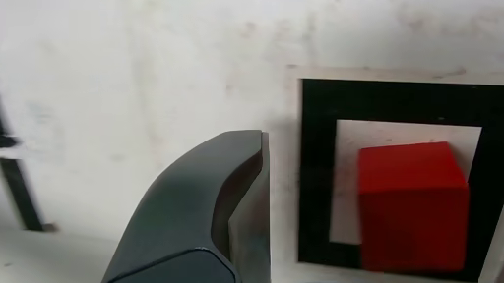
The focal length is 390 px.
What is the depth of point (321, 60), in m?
0.16
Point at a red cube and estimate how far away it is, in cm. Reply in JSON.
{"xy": [411, 185], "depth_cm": 14.2}
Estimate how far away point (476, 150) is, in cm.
16.5
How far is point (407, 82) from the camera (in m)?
0.16
